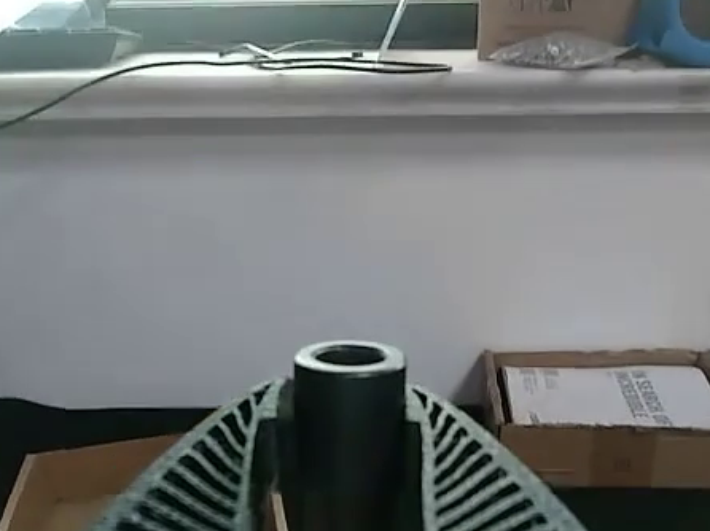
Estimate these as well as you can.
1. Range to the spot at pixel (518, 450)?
roughly 47.2 centimetres
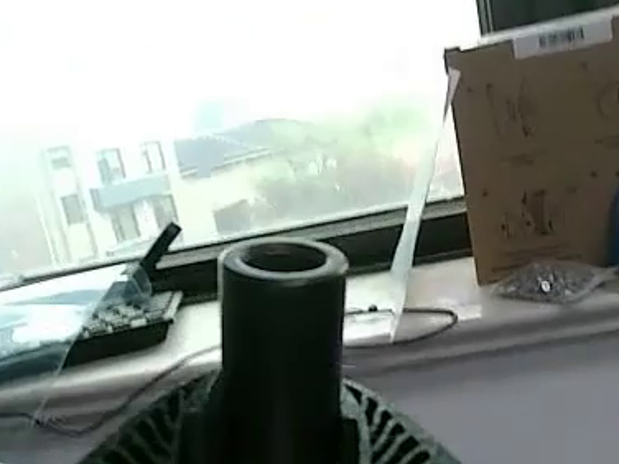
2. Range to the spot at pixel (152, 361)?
roughly 56.7 centimetres
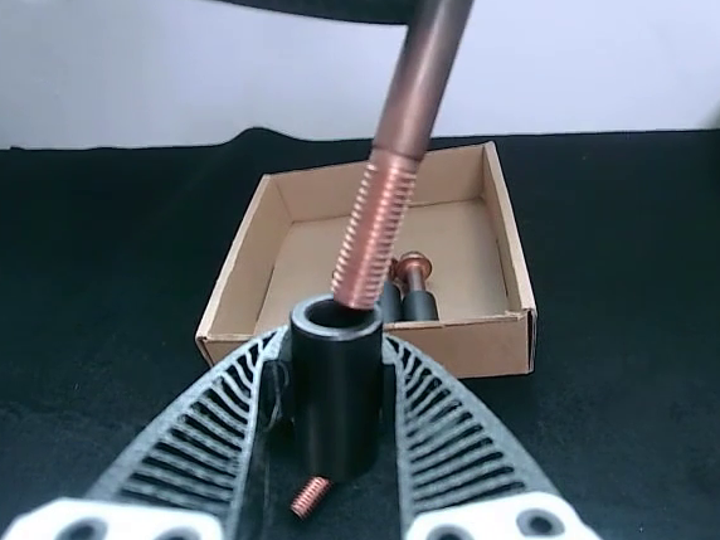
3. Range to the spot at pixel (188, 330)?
roughly 34.3 centimetres
